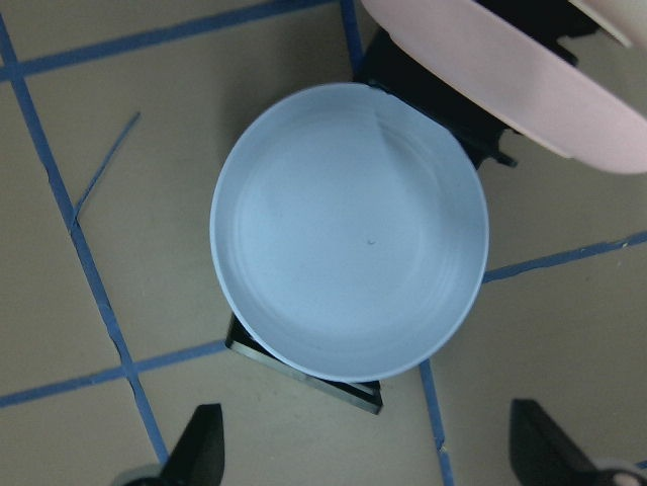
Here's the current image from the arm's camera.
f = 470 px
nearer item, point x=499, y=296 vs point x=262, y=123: point x=262, y=123
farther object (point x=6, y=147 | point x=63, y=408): point x=63, y=408
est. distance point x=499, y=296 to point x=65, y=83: 375 mm
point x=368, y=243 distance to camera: 348 mm
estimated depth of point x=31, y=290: 362 mm
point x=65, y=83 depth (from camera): 331 mm
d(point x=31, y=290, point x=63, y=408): 105 mm
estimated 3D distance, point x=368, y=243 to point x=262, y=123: 115 mm
